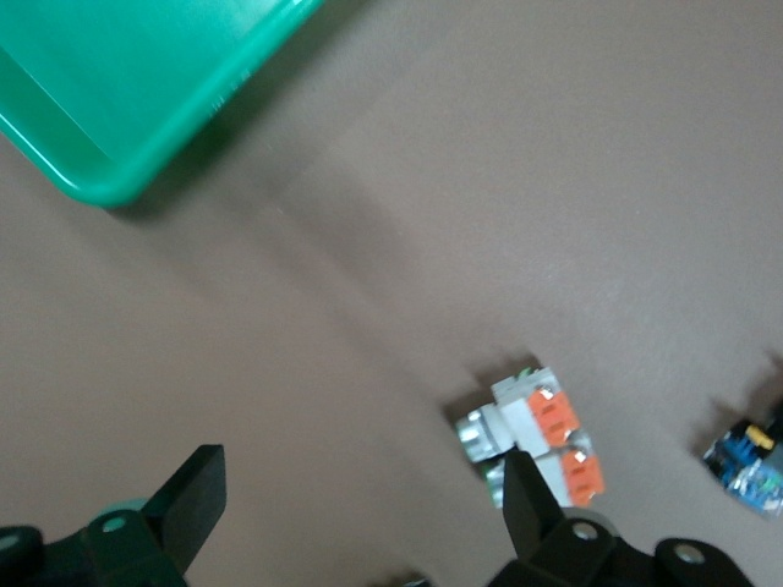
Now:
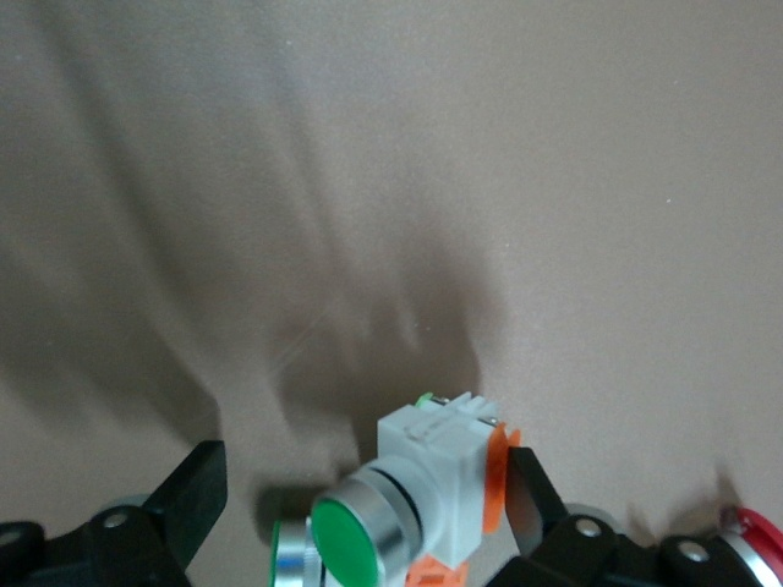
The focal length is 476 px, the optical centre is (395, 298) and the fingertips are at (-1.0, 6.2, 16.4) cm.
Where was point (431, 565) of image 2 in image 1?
[575, 461]
